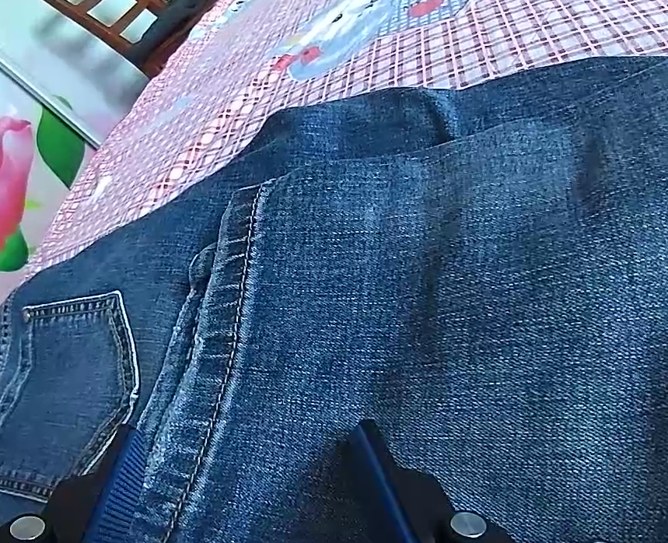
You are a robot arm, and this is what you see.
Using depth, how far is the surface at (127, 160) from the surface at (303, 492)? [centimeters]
44.5 cm
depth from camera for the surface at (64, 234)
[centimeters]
44.4 cm
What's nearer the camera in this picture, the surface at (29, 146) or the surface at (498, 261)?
the surface at (498, 261)
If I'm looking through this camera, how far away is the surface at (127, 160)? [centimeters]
46.7 cm
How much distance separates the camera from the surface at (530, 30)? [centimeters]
21.9 cm
